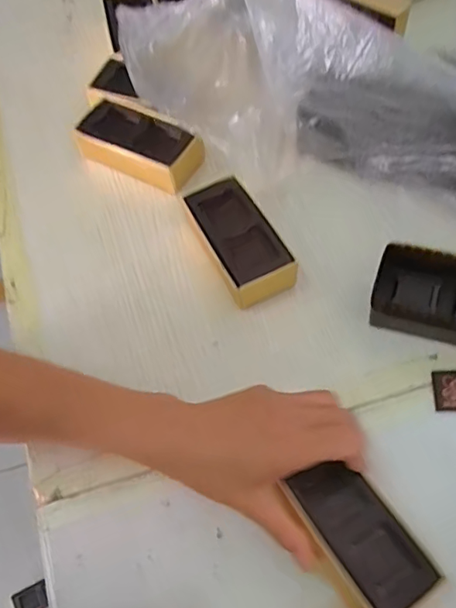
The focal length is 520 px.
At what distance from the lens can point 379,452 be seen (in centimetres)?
37.5

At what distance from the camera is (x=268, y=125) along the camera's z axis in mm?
489

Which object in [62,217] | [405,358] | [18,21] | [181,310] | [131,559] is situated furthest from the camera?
[18,21]

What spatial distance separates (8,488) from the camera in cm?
119.8

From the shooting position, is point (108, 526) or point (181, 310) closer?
point (108, 526)

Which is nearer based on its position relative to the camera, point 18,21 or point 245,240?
point 245,240

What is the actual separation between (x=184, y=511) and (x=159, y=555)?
0.113ft

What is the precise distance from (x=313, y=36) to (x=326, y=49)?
15 mm

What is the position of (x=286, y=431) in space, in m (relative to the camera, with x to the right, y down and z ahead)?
(0.037, 0.080, 0.313)

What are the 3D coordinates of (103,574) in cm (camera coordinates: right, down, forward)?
(-8.6, 18.6, 33.7)

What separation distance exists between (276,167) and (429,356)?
8.82 inches

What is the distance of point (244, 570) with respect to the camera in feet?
1.091

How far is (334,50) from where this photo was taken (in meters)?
0.414

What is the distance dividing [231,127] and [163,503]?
32.9cm

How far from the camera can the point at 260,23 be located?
0.435m

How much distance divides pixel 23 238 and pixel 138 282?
13.1 centimetres

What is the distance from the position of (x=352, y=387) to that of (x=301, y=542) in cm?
13.6

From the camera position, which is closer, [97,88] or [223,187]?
[223,187]

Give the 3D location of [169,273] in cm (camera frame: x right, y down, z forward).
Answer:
(-5.2, -2.3, 47.7)

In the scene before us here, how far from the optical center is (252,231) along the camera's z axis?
0.452 meters

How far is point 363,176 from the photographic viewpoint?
19.92 inches

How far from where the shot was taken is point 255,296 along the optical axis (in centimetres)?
44.0

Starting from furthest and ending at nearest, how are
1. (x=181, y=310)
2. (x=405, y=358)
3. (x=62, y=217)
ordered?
1. (x=62, y=217)
2. (x=181, y=310)
3. (x=405, y=358)
